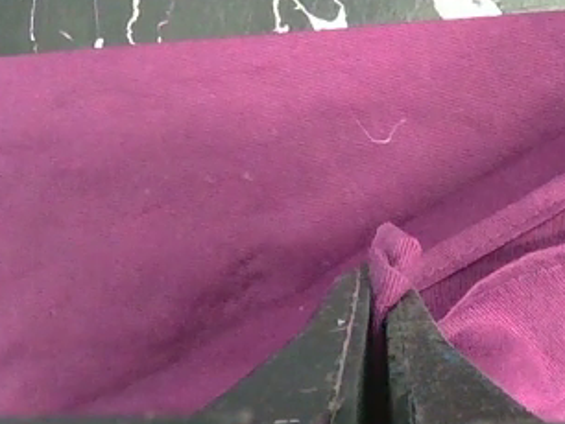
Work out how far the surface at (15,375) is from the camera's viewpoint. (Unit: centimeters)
27.7 cm
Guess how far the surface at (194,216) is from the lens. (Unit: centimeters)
26.0 cm
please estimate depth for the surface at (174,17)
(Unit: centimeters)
25.5 cm
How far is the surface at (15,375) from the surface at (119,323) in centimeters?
4.4 cm
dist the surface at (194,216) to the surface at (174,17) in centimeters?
6.9 cm
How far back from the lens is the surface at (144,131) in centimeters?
26.0 cm
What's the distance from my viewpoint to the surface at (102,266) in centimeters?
26.7 cm
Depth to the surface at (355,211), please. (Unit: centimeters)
25.0 cm
